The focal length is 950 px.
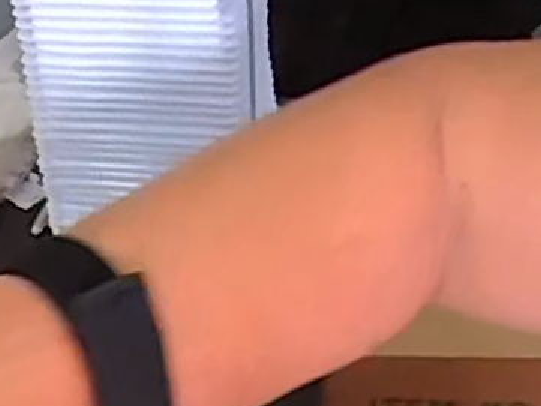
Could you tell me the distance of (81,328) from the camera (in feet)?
0.791

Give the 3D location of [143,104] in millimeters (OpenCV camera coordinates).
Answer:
(-57, -45, 425)

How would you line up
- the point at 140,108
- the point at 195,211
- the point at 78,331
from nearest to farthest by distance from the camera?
the point at 78,331 < the point at 195,211 < the point at 140,108

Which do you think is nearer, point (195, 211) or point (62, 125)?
point (195, 211)

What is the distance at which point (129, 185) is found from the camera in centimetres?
45.7

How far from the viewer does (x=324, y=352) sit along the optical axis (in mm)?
298

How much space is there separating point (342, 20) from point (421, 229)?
0.946 m

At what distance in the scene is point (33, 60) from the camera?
41.4 cm

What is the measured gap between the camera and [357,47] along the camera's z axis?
4.101ft

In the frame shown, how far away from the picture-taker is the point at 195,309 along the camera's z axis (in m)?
0.252

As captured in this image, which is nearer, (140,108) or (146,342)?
(146,342)

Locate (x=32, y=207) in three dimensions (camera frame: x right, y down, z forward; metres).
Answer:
(-0.127, 0.002, 0.496)

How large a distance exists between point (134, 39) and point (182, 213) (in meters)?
0.155

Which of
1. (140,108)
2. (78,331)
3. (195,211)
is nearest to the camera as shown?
(78,331)

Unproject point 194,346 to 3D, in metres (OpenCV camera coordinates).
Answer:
(-0.021, 0.038, 0.255)

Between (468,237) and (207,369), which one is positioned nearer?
(207,369)

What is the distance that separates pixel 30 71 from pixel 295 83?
34.77 inches

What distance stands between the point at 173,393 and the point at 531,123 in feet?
0.412

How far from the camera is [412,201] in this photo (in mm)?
287

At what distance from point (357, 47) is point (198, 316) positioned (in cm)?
103.2

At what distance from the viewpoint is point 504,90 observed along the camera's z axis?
293mm

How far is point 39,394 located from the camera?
229mm
